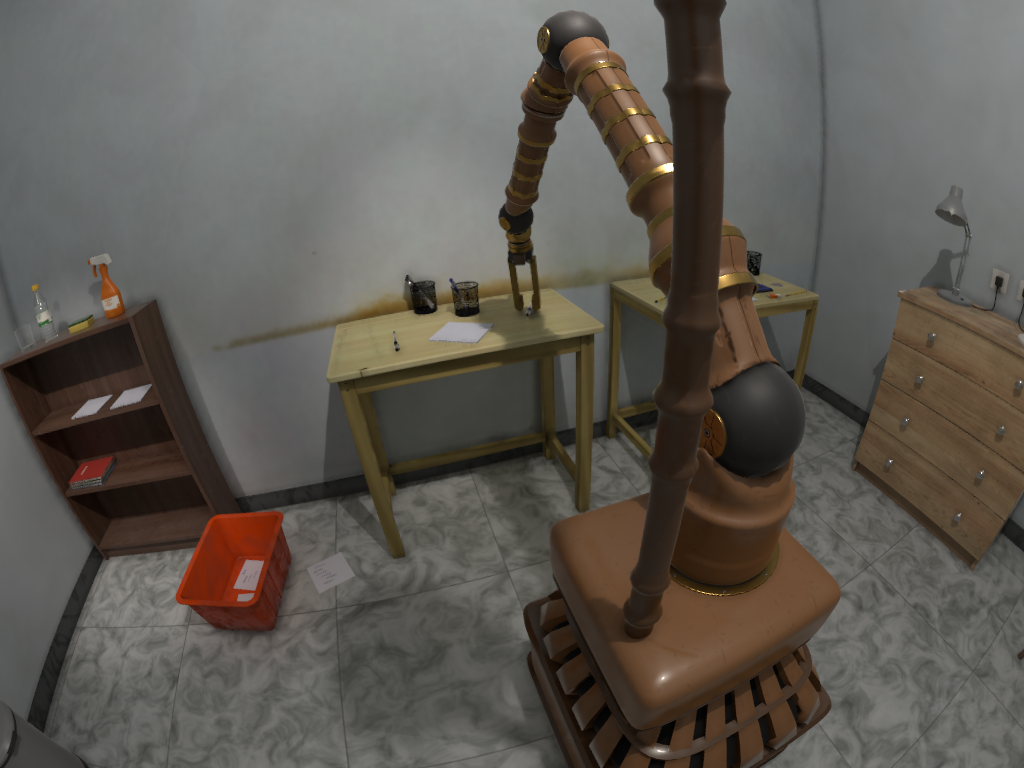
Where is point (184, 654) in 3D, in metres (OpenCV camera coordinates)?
(-1.114, 0.920, 1.066)

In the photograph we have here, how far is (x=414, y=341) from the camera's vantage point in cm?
130.5

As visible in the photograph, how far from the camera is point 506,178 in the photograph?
1.47 meters

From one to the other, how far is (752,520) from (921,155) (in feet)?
6.72

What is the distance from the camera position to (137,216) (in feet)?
3.66

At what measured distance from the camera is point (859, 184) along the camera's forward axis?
5.331 ft

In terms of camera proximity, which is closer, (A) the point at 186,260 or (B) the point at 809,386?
(A) the point at 186,260

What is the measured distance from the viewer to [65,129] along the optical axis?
2.807 feet

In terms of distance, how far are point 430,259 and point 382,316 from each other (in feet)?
0.86

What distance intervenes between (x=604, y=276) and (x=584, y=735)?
1551 millimetres

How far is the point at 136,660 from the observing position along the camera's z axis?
99.5 centimetres

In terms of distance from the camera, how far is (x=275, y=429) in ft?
5.32

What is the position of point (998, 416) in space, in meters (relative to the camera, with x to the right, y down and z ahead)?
(1.661, 0.111, 0.904)

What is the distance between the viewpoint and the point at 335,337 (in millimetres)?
1398

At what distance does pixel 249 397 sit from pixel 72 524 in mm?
1104

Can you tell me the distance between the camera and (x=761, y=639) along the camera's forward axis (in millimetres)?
462

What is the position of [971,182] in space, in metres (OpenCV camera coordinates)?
(1.881, -0.825, 1.034)

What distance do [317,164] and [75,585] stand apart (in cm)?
196.8

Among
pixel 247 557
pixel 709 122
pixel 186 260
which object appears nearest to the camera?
pixel 709 122

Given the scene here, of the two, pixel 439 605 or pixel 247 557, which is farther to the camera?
pixel 247 557

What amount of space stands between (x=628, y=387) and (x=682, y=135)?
1.84 m

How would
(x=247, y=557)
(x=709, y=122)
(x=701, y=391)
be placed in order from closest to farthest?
(x=709, y=122)
(x=701, y=391)
(x=247, y=557)
